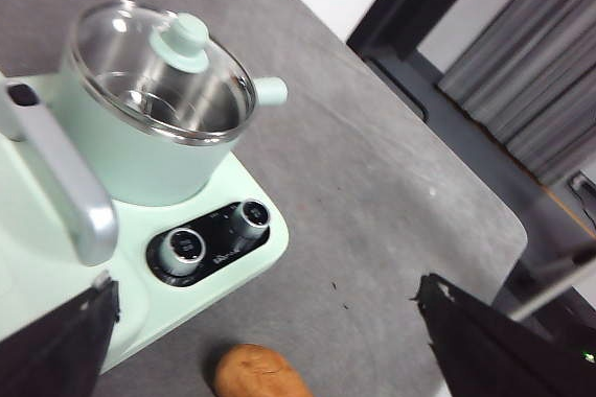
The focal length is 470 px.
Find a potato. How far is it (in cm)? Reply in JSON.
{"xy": [265, 386], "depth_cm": 37.2}
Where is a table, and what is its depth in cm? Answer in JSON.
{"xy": [367, 188], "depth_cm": 69.6}
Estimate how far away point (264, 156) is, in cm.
62.3
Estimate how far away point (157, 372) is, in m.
0.376
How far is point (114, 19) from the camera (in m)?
0.400
